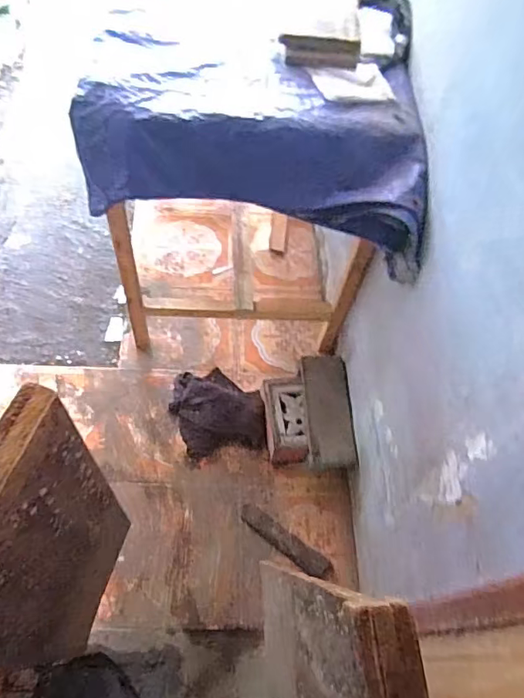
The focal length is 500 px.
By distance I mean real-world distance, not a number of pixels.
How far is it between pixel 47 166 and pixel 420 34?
5.401 feet

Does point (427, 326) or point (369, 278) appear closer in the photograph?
point (427, 326)

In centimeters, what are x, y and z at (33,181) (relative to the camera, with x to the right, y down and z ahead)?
(-98.8, -70.0, 218.4)

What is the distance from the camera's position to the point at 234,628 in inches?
48.74

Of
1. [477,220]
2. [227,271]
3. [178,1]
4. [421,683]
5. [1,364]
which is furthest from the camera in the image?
[227,271]

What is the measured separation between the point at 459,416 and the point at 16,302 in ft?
5.246

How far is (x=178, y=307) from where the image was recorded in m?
1.578

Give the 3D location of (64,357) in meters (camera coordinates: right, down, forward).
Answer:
(-0.701, 0.040, 1.725)

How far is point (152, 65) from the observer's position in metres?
1.133

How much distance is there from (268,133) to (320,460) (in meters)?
0.881

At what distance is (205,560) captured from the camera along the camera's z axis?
1359 mm

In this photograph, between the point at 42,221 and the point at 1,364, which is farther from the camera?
the point at 42,221

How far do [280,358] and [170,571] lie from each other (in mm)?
805

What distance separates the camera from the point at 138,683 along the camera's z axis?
1.152 metres

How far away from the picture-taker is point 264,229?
199.3cm

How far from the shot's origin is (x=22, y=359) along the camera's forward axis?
1.689 m

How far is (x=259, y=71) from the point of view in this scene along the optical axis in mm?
1185

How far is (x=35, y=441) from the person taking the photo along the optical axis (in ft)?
1.525

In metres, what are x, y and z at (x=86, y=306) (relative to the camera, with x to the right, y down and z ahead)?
(-0.670, -0.147, 1.879)

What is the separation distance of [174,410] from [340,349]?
0.577 meters

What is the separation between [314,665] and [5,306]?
1.644 meters

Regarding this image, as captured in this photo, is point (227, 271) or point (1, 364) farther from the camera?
point (227, 271)

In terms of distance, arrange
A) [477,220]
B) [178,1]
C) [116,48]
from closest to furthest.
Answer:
[477,220]
[116,48]
[178,1]
